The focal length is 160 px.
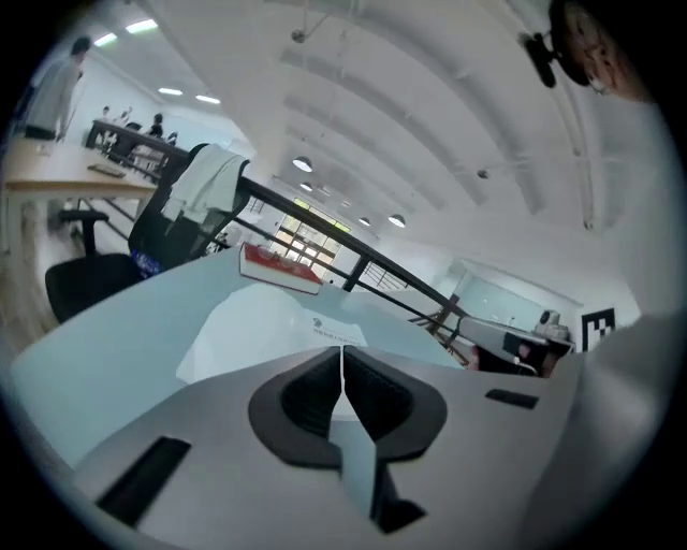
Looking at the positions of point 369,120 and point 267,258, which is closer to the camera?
point 267,258

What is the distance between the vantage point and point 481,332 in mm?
134

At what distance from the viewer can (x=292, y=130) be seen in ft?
13.474

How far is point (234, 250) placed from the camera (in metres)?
0.521

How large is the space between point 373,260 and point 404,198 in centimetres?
526.4

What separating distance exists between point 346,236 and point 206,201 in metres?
0.747

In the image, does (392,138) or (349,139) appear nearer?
(392,138)

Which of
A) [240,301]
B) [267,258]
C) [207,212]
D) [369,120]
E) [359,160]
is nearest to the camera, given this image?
[240,301]

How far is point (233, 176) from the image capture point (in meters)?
0.611

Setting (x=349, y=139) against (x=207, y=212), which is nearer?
(x=207, y=212)

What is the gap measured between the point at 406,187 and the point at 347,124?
100.90 inches

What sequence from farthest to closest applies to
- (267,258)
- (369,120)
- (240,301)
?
(369,120) → (267,258) → (240,301)

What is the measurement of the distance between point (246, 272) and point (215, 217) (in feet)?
1.420

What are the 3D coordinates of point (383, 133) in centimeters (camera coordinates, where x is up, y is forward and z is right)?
(321.8, 307.8, 98.6)

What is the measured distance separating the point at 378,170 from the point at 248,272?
5303mm

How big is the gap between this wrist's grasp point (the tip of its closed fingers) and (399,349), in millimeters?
520

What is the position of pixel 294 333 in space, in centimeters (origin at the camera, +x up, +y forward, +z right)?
(-12.6, 30.3, -9.4)

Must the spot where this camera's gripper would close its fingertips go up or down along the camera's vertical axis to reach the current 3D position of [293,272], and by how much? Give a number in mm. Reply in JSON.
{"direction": "up", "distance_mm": 47}

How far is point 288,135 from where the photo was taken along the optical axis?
445.8 centimetres

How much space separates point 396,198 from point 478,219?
289.0 centimetres

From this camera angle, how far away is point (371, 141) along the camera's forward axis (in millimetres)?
3496

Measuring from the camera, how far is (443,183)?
3.526 m

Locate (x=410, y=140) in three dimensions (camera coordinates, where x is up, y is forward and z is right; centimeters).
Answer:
(290.0, 286.6, 152.9)

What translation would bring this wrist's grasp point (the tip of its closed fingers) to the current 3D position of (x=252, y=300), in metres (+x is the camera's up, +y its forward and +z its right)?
(-0.011, 0.208, -0.198)

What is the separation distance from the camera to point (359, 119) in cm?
296.4

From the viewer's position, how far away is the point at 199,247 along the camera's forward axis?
1.945 ft

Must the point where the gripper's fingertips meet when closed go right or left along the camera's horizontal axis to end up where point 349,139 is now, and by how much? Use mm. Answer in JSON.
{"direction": "right", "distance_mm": 197}
